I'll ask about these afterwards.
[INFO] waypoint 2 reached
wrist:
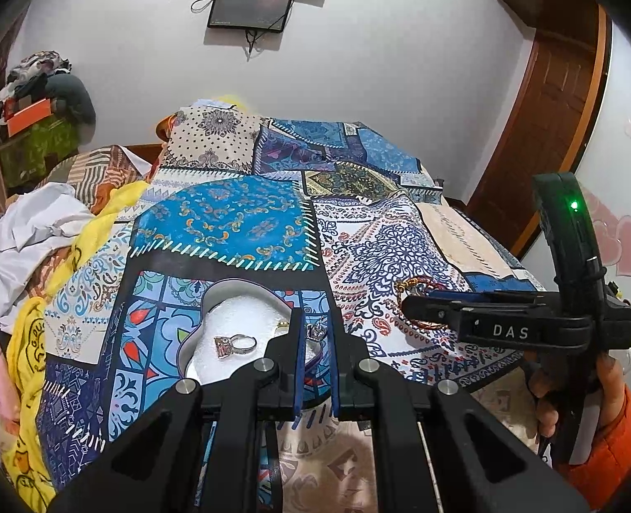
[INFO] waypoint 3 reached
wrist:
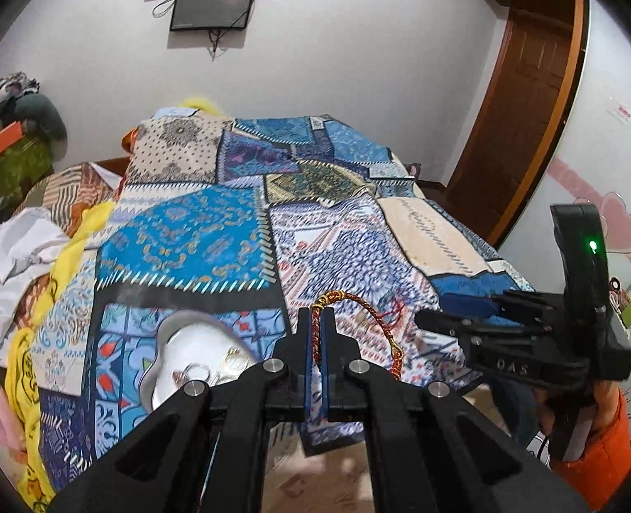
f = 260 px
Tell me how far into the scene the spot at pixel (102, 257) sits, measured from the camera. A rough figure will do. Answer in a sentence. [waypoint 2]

The photo places the spot at pixel (102, 257) at a depth of 21cm.

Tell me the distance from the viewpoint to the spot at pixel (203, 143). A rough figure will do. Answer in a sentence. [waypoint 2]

The spot at pixel (203, 143) is at a depth of 51cm.

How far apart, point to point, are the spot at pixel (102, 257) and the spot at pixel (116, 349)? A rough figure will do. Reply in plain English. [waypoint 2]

Straight-line distance, the spot at pixel (102, 257) to the spot at pixel (116, 349): 12cm.

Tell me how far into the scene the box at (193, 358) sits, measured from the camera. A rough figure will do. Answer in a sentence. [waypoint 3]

The camera sees the box at (193, 358) at a depth of 17cm.

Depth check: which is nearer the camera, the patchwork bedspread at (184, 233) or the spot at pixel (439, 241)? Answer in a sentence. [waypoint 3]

In the depth comparison of the patchwork bedspread at (184, 233) and the spot at pixel (439, 241), the closer one is the patchwork bedspread at (184, 233).

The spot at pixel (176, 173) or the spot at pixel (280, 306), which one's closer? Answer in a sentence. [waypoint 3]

Of the two, the spot at pixel (280, 306) and the spot at pixel (176, 173), the one nearest the camera is the spot at pixel (280, 306).

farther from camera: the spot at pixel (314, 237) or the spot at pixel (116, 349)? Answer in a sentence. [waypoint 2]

Comparing the spot at pixel (314, 237) with the spot at pixel (116, 349), the object at greater depth is the spot at pixel (314, 237).

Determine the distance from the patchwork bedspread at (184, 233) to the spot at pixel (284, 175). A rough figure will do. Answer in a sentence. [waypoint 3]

Measured point to point, the patchwork bedspread at (184, 233) and the spot at pixel (284, 175) are 26cm apart.

